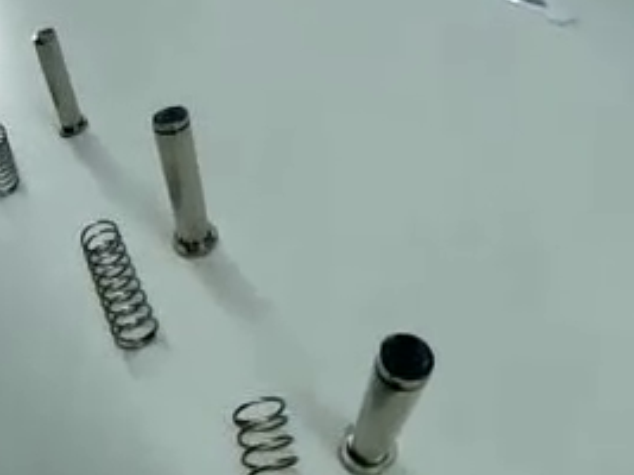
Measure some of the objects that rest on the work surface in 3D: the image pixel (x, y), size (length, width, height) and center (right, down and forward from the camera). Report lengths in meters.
1. silver metal pin: [193, 231]; [0.015, 0.009, 0.058]; [-0.044, -0.016, 0.162] m

